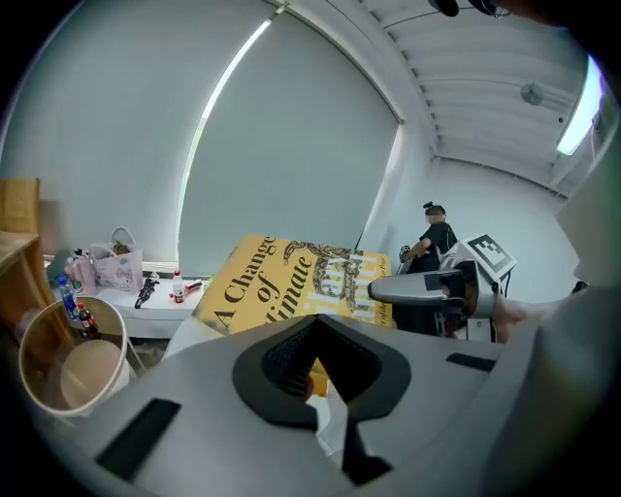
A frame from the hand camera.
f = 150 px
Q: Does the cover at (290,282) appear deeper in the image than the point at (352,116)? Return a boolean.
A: false
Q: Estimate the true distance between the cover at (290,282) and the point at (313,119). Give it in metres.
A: 1.188 metres
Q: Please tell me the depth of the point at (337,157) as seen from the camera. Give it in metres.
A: 1.115 metres
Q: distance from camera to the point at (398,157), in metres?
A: 1.542 metres
